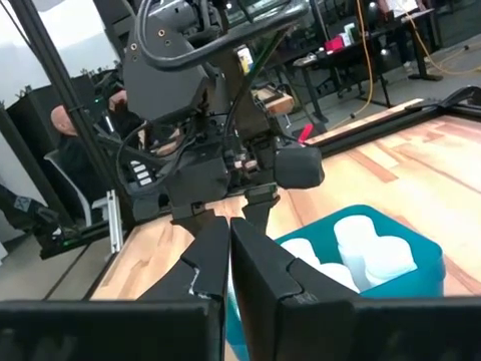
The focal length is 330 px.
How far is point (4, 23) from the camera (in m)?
3.604
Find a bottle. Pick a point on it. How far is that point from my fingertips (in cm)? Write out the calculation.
Where the fingertips would meet: pixel (235, 234), depth ≈ 10.9 cm
Bottle: pixel (389, 261), depth ≈ 25.6 cm
Forward = object depth - fingertip depth = 25.6 - 10.9 = 14.7 cm
Right of the fingertips ≈ 13.6 cm
Down from the fingertips ≈ 4.7 cm
Straight-line distance = √(forward² + right² + down²) = √(14.7² + 13.6² + 4.7²) = 20.6 cm
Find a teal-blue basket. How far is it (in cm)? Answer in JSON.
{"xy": [420, 284], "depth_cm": 24.8}
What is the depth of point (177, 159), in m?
0.265
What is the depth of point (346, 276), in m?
0.261
